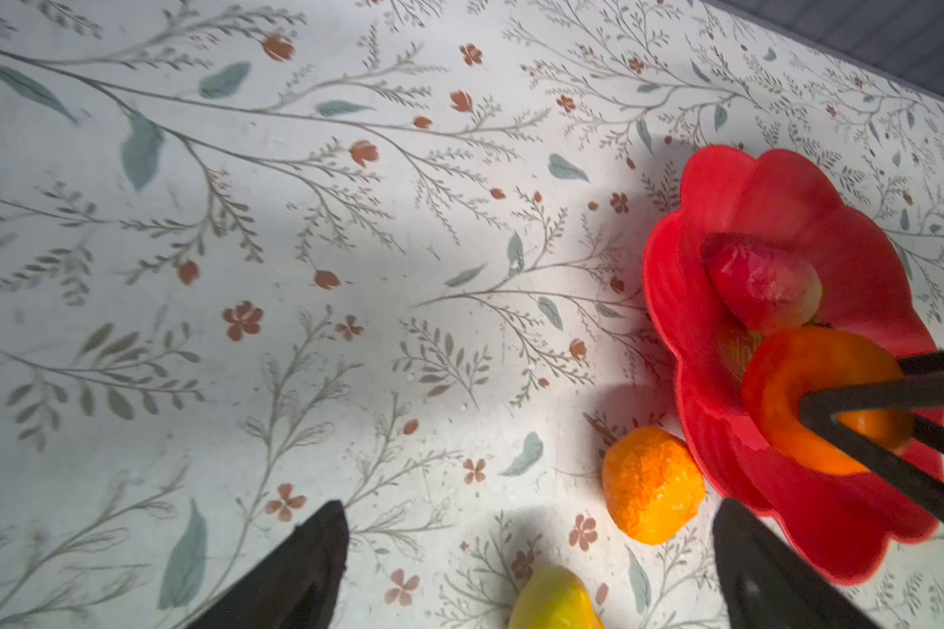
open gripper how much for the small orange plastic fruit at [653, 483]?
I'd estimate 1.9 in.

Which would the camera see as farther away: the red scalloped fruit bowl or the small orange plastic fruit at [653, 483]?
The red scalloped fruit bowl is further away.

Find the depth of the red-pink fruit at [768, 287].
The camera is 9.8 in from the red-pink fruit at [768, 287].

